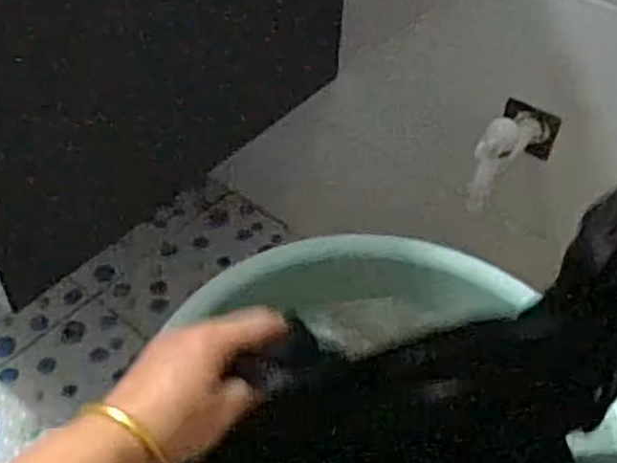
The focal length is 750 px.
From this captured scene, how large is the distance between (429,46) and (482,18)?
0.072 metres

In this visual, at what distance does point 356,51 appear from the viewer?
2.898 feet

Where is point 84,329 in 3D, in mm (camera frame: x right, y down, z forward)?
(-309, 135, 1027)

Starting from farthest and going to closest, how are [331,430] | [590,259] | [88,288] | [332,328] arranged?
1. [88,288]
2. [332,328]
3. [331,430]
4. [590,259]

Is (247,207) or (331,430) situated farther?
(247,207)

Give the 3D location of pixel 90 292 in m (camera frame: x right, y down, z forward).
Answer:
(-0.314, 0.087, 1.069)

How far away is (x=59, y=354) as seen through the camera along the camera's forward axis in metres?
0.997

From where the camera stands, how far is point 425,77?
2.801ft

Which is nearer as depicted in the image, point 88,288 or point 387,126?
point 387,126

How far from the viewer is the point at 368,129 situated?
91.9 cm

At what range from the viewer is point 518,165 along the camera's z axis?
0.831m

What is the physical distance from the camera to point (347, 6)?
861 mm

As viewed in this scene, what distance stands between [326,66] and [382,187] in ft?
0.540

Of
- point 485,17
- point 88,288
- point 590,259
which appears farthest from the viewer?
point 88,288

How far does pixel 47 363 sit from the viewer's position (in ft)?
3.234

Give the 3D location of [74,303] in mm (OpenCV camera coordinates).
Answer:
(-332, 102, 1052)

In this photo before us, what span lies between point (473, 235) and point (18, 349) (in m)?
0.613

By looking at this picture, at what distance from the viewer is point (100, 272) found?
3.593ft

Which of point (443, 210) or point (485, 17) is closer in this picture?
point (485, 17)

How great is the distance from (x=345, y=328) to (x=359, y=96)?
14.94 inches

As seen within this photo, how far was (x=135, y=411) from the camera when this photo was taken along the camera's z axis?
366 mm

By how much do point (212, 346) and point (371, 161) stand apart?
57.0 cm

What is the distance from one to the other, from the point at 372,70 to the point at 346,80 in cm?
3.8
